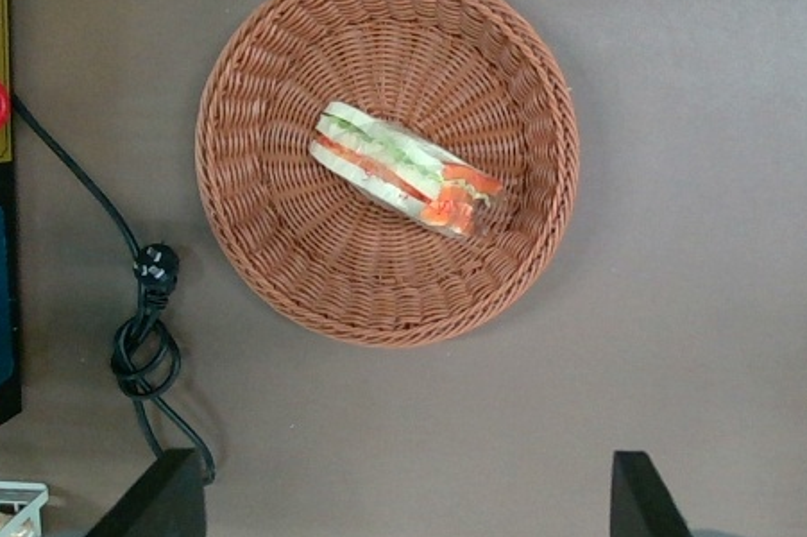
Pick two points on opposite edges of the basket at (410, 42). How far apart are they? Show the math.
Physical size ≈ 29.0 cm
Opposite edges: (197, 153), (578, 153)
Size in the image = 578 − 197 = 381 px
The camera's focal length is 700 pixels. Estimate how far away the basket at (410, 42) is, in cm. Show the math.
Distance = focal length × physical size ÷ size in the image = 700 × 29.0 ÷ 381 = 53.3 cm
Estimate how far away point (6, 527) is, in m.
0.602
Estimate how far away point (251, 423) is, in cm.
63.1
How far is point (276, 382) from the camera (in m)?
0.622
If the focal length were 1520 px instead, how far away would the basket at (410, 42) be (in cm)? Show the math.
Distance = focal length × physical size ÷ size in the image = 1520 × 29.0 ÷ 381 = 115.7 cm
